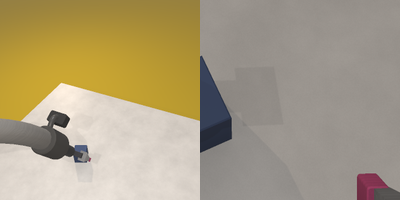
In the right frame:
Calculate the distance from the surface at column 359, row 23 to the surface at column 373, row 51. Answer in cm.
2.4
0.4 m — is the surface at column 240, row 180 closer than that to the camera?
Yes
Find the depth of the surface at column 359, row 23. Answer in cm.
31.7
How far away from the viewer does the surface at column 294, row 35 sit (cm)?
30.6
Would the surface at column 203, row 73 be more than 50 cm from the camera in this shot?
No
